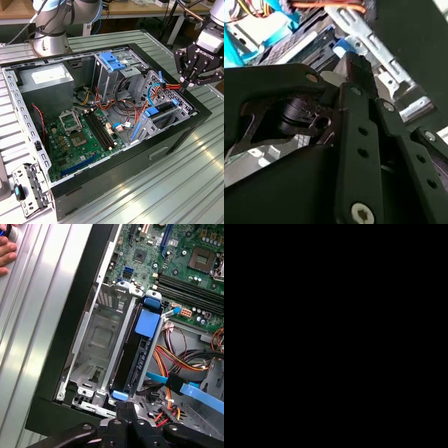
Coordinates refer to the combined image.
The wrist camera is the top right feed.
the point at (272, 11) depth: 307 millimetres
depth to the point at (421, 95): 196 millimetres
line length the point at (256, 136) to the point at (268, 18): 250 millimetres
depth of the point at (231, 112): 79 millimetres
